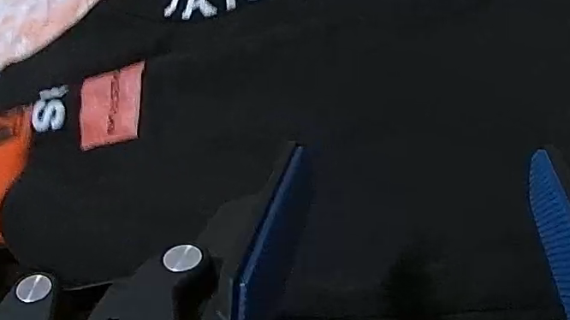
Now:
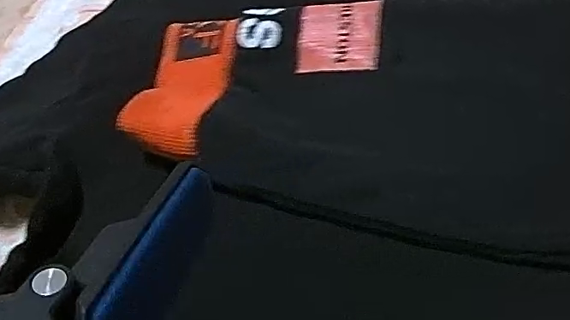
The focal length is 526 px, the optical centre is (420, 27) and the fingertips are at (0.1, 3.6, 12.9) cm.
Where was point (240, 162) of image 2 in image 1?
[40, 244]
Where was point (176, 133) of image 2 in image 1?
out of view
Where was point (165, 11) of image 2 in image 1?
out of view
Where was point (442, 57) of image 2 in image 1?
[203, 110]
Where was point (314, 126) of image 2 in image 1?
[100, 200]
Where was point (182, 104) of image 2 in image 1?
out of view
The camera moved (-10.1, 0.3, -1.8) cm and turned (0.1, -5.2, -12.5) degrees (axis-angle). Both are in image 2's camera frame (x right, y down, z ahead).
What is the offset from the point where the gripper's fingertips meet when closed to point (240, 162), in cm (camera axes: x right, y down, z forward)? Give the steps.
In image 1: (40, 244)
Lens distortion: too large to triangulate
Depth ≈ 20.9 cm
Right of the camera ≈ -7.6 cm
Down from the camera ≈ 5.7 cm
Offset = (right, down, depth) - fingertips = (-7.6, 5.7, 20.9) - (0.1, 3.6, 12.9) = (-7.7, 2.1, 8.0) cm
Would closing now pinch that exact spot? no
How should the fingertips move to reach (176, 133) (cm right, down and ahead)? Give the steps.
In image 1: out of view, so can't triangulate
Depth ≈ 22.2 cm
Right of the camera ≈ -11.3 cm
Down from the camera ≈ 4.9 cm
Offset = (right, down, depth) - fingertips = (-11.3, 4.9, 22.2) - (0.1, 3.6, 12.9) = (-11.4, 1.3, 9.3) cm
Would closing now pinch that exact spot? no
